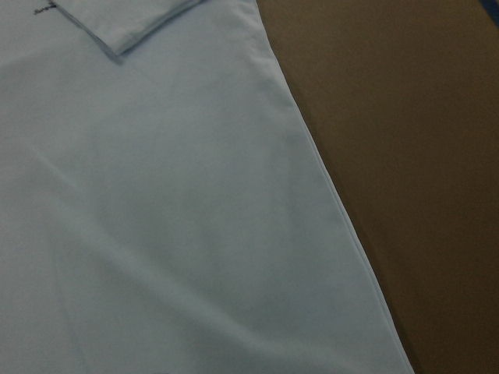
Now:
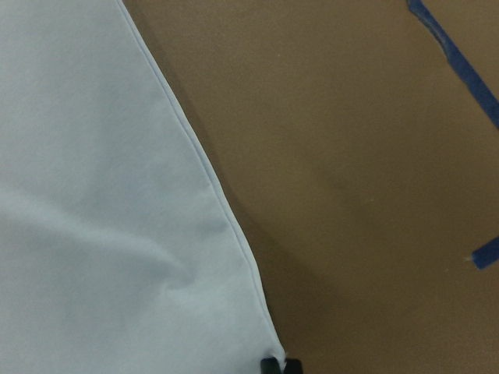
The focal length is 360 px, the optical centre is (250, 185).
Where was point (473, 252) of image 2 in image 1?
out of view
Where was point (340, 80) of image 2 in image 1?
out of view
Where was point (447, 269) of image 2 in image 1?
out of view
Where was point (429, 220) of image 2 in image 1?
out of view
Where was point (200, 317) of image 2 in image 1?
out of view
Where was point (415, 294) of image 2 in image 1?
out of view
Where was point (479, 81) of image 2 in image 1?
out of view
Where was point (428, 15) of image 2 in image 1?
out of view
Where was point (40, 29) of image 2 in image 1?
[213, 123]
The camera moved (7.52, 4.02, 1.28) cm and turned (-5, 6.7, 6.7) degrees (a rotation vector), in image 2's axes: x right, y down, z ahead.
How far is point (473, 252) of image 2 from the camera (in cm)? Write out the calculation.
Match in image 1: out of view, so can't triangulate
Estimated depth ≈ 19.7 cm
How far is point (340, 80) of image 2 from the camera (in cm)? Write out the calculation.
Match in image 1: out of view, so can't triangulate
Estimated depth ≈ 21.7 cm
